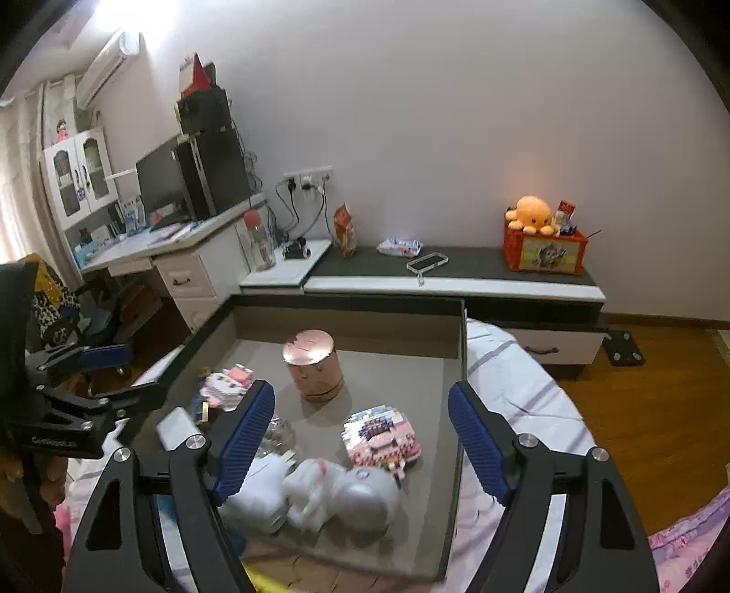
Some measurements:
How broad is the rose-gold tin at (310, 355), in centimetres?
Approx. 4.3 centimetres
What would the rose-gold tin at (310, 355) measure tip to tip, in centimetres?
Approx. 6.6 centimetres
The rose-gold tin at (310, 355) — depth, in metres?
Approx. 0.230 metres
